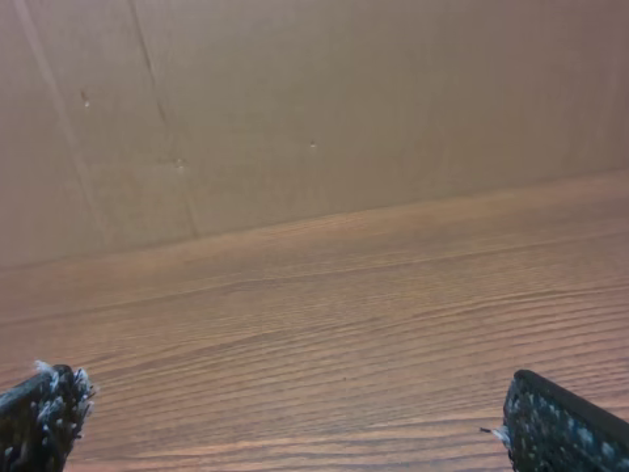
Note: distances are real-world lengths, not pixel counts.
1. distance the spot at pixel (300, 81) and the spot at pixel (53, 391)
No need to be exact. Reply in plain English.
I get 54 centimeters.
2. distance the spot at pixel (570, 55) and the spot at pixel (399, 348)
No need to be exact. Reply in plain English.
I get 47 centimeters.
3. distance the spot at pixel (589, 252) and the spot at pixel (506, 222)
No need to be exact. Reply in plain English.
I get 10 centimeters.
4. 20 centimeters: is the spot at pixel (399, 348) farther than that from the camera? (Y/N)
Y
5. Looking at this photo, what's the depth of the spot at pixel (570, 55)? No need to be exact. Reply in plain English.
Close to 56 centimeters.
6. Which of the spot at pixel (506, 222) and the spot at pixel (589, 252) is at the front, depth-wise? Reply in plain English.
Should be the spot at pixel (589, 252).
